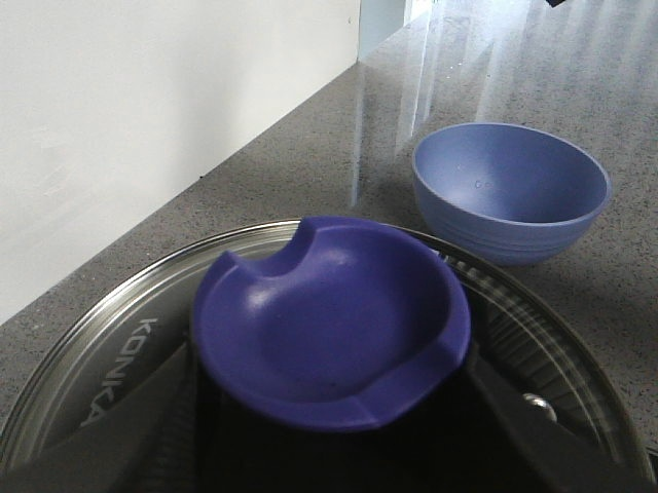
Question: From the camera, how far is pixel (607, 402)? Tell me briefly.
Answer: About 14.9 centimetres from the camera.

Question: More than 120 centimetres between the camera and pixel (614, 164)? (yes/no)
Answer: No

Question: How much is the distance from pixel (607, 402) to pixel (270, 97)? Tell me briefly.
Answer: roughly 47.7 centimetres

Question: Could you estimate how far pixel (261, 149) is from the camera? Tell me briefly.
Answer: 54.0 centimetres.

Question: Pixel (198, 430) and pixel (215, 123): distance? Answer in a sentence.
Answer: It's about 42.3 centimetres.

